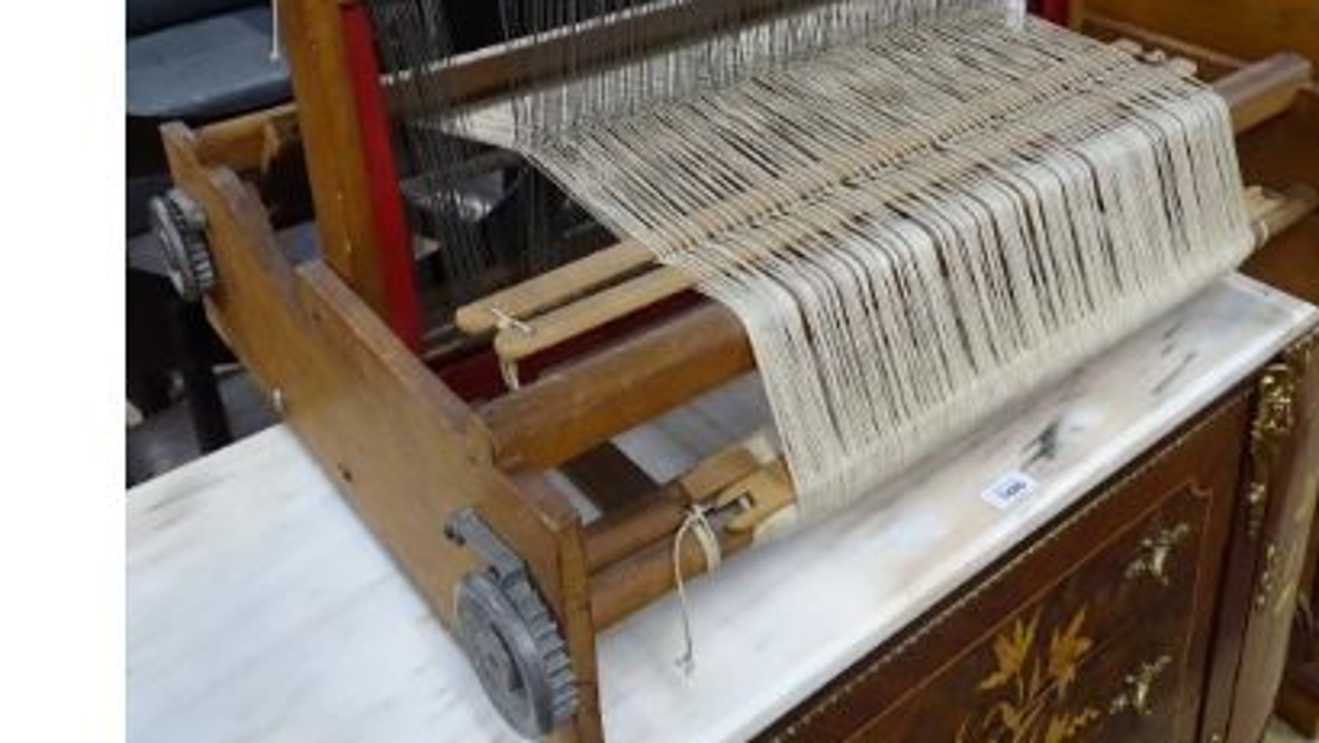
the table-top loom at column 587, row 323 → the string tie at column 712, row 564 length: 0.18 metres
